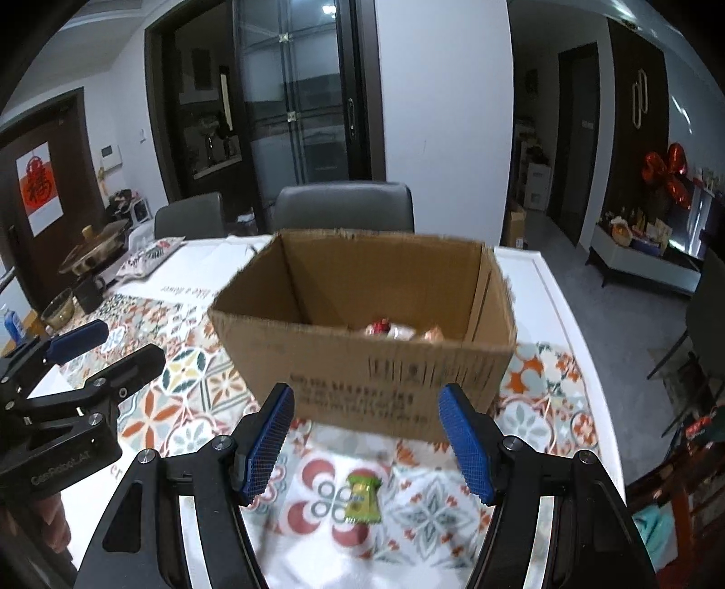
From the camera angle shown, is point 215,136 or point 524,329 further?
point 215,136

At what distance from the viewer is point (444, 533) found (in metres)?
0.18

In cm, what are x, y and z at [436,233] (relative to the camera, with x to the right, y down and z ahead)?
(35.4, -40.3, 136.2)

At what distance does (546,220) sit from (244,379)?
11.077ft

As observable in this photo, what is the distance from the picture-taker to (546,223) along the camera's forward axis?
253.1 centimetres

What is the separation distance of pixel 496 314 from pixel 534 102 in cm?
389.4

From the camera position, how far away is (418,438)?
252 mm

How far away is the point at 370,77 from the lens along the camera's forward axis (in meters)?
0.91

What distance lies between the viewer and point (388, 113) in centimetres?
102.0

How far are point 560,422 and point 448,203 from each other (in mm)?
1206

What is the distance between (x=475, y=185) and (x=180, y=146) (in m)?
1.98

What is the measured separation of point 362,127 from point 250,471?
4.765ft

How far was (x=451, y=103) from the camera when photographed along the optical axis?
928 millimetres

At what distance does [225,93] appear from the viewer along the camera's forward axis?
235.0 centimetres

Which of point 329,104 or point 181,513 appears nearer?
point 181,513

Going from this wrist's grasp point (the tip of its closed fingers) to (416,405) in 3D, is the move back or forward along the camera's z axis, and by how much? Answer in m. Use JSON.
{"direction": "forward", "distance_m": 0.078}

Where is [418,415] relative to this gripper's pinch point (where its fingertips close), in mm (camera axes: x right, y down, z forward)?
(42, 49, 90)

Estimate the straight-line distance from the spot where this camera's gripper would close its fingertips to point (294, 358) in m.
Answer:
0.09

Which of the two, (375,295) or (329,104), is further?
(329,104)

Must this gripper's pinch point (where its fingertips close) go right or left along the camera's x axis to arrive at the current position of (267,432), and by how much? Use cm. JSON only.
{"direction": "left", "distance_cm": 3.5}

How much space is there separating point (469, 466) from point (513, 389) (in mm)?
260

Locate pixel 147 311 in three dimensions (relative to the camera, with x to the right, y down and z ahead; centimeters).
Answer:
(-47.8, -0.2, 47.3)

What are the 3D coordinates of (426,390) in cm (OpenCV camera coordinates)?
(4.2, 5.6, 19.0)

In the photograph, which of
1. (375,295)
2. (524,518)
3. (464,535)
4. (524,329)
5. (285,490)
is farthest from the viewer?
(524,329)

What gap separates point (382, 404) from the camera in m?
0.22

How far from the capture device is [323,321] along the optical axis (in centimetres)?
37.7

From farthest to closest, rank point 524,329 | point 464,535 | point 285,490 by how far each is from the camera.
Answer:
point 524,329 → point 285,490 → point 464,535
